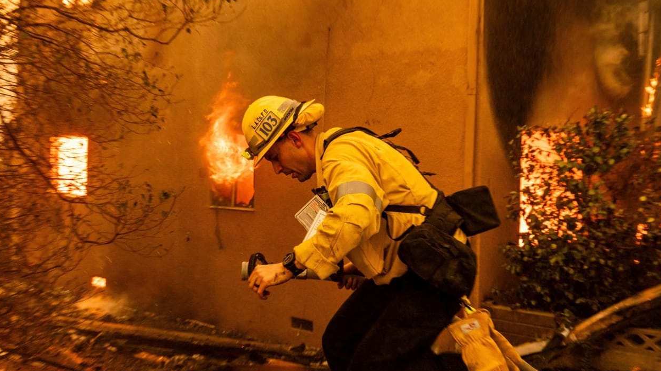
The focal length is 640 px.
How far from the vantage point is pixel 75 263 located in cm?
571

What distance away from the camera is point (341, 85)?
7008 millimetres

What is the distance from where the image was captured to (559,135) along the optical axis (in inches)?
221

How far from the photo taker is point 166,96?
863cm

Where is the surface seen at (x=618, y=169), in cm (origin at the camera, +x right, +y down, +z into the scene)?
(248, -14, 532)

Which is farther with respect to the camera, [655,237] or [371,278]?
[655,237]

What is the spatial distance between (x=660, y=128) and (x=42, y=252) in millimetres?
5324

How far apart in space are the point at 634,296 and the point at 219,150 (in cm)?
529

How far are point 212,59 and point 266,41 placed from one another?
102 cm

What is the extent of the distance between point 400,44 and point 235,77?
99.6 inches

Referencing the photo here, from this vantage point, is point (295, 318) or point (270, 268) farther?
point (295, 318)

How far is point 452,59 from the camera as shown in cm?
599

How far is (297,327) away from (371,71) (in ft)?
9.72

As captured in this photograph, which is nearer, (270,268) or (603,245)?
(270,268)

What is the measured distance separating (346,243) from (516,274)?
3468 millimetres

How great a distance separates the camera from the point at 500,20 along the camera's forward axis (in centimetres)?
608

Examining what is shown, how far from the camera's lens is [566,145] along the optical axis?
5.46 m

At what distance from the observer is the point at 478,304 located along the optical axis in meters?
5.81

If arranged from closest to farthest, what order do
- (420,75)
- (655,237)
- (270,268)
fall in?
(270,268), (655,237), (420,75)

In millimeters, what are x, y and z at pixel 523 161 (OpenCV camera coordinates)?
(1833, -233, 5948)

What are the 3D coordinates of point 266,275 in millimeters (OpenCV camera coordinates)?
(-282, 405, 2870)

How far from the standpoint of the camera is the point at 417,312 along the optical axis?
2920 mm

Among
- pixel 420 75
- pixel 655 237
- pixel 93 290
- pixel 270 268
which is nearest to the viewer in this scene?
pixel 270 268
